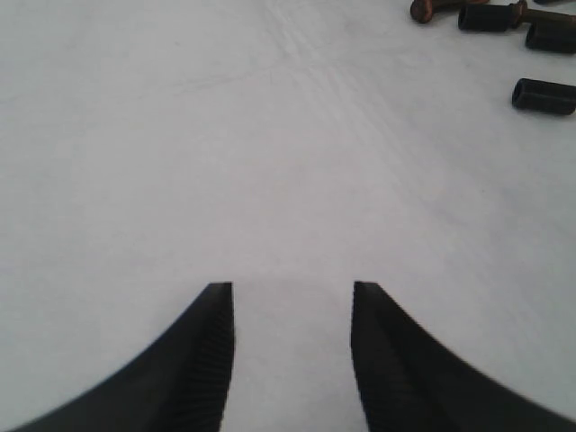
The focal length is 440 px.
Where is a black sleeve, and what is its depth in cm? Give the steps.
Location: (544, 95)
Opposite edges: (542, 112), (546, 82)
Apparent size = sqrt((546 - 542)^2 + (112 - 82)^2) = 30 px
Real size ≈ 1.8 cm
Distance = focal length * real size / apparent size = 440 * 1.8 / 30 = 26.4 cm
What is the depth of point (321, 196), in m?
0.24
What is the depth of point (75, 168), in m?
0.25
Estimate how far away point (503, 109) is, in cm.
28.1
